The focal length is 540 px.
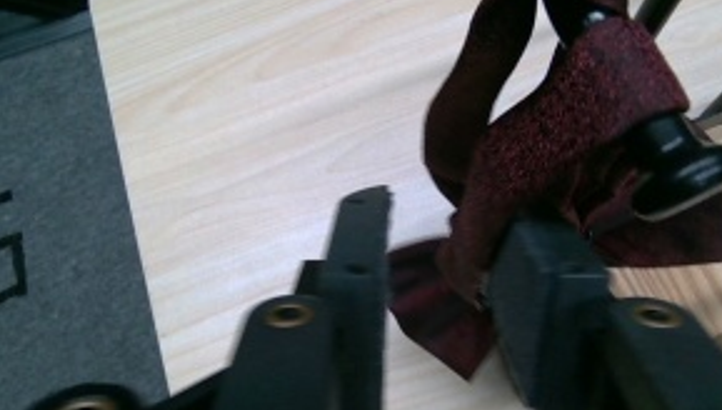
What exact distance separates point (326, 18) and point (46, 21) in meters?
1.116

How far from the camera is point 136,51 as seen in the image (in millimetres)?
327

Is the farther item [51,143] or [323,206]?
[51,143]

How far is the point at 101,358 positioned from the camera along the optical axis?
3.011 ft

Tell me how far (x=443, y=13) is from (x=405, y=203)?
0.114 m

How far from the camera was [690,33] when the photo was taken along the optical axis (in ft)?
0.909

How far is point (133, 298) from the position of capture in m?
0.944

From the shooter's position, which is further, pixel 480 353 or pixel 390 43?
pixel 390 43

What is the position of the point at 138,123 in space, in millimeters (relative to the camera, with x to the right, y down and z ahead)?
(-121, -44, 309)

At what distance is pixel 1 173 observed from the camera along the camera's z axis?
3.549 ft

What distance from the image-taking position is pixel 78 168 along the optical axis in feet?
3.468

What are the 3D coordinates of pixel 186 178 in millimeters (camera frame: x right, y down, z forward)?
(-91, -13, 292)

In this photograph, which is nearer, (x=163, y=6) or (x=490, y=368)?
(x=490, y=368)

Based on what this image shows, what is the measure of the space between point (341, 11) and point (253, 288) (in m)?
0.164

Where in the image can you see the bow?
(573, 171)

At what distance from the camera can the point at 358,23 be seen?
0.311m

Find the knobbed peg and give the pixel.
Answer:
[680, 161]

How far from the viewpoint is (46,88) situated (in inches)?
44.73

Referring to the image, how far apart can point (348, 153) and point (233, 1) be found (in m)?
0.123
